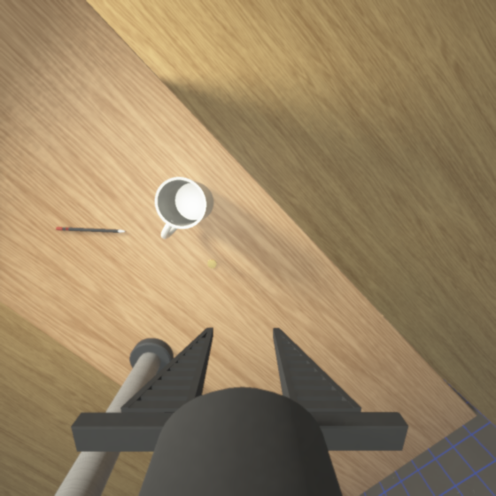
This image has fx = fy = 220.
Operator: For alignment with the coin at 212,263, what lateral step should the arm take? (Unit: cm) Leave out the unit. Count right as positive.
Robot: -6.6
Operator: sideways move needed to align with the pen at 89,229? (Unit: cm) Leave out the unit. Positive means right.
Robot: -29.6
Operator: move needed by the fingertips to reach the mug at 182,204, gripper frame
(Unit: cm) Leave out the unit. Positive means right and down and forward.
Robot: [-11.6, -6.1, 30.5]
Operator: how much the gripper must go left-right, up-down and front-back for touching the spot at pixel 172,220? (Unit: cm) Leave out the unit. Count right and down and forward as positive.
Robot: [-11.4, -3.9, 23.0]
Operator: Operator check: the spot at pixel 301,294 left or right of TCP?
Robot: right
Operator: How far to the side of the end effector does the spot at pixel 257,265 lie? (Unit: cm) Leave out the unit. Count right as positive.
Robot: 2.6
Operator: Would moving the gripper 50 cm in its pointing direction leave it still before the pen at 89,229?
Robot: nope
